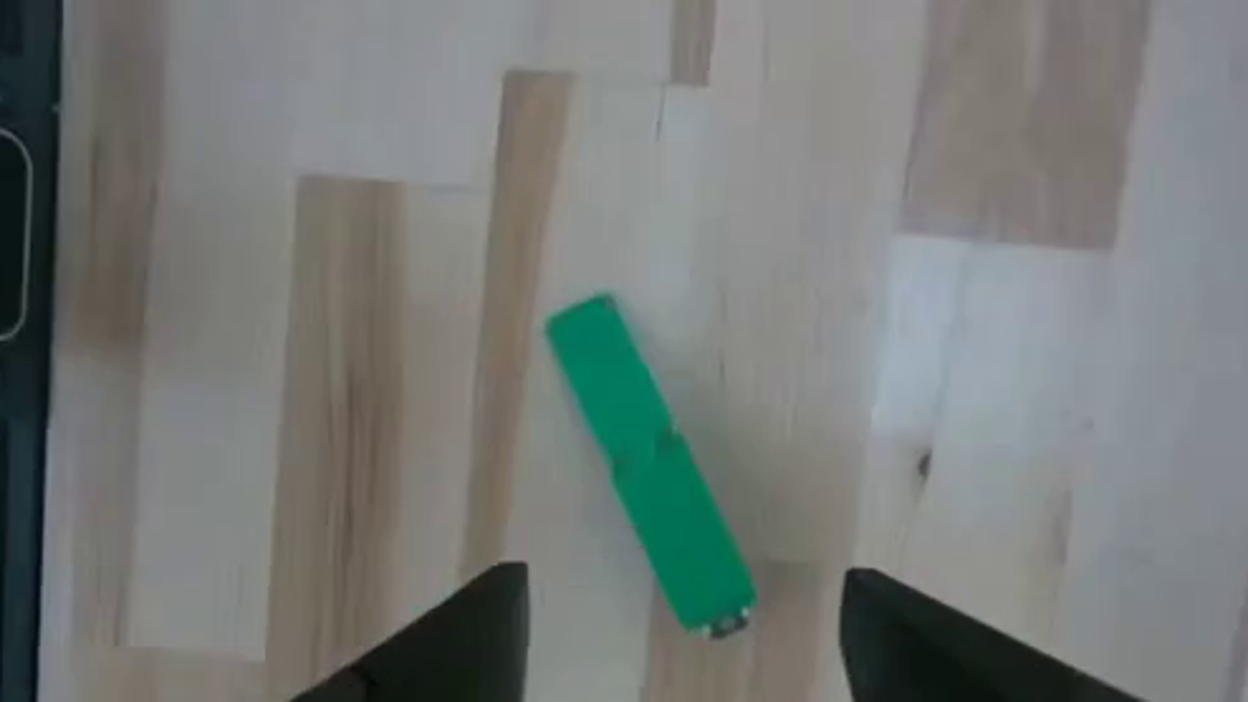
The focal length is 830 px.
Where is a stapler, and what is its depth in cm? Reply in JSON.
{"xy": [650, 496], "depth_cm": 17.3}
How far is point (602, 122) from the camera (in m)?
0.177
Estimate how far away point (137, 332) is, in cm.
18.6
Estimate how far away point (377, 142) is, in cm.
18.0
